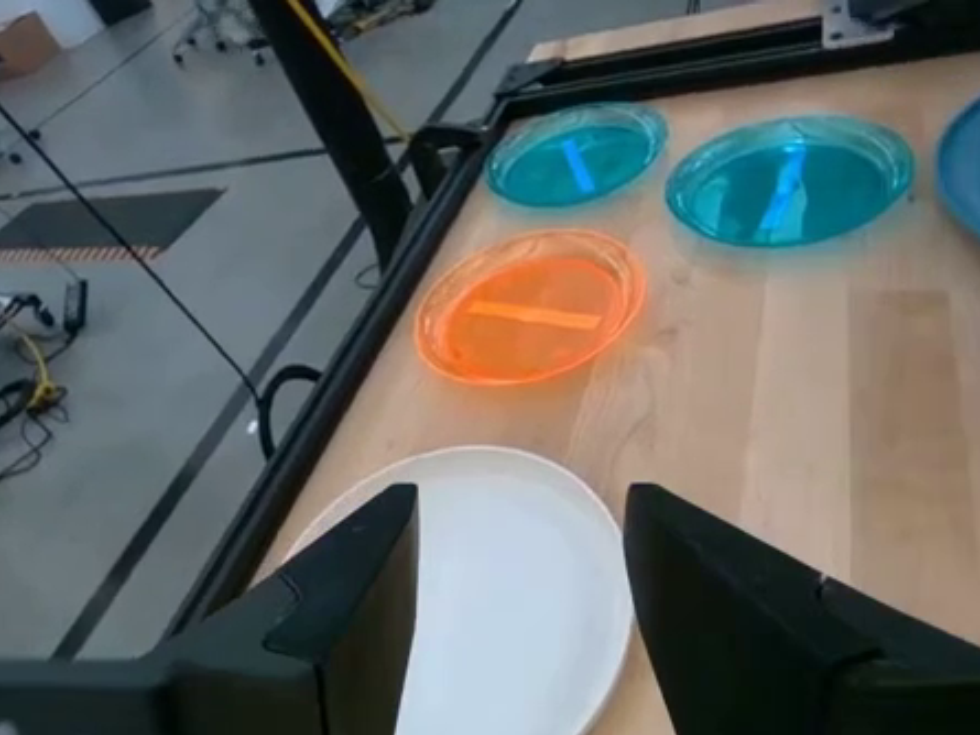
**if the gripper shifts left, is it moving toward the white plate at 525,612? Answer yes or no.**
No

**If the orange plate at 534,304 stays put, does the white plate at 525,612 need a nudge closer to the camera or farther from the camera to meet it?**
farther

**Is the orange plate at 534,304 currently positioned left of the claw? Answer yes or no.**
No

**To get to the white plate at 525,612, what vertical direction in the photo does the orange plate at 534,304 need to move in?**
down

